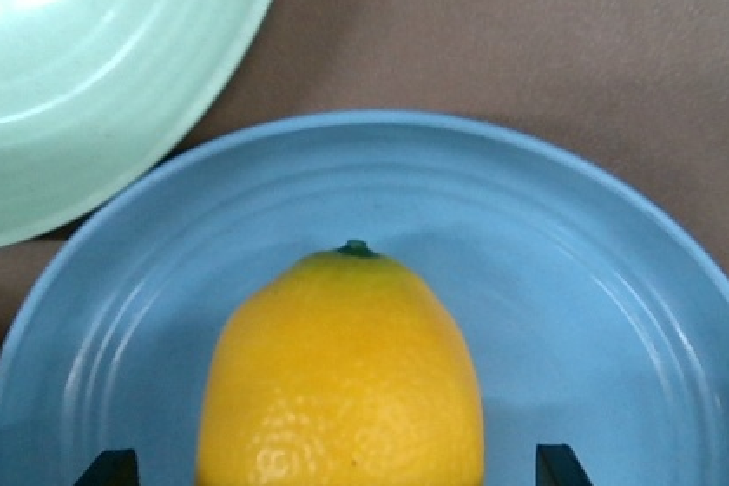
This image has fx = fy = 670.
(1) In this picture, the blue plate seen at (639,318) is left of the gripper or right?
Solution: right
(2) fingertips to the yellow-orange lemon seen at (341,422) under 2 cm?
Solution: No
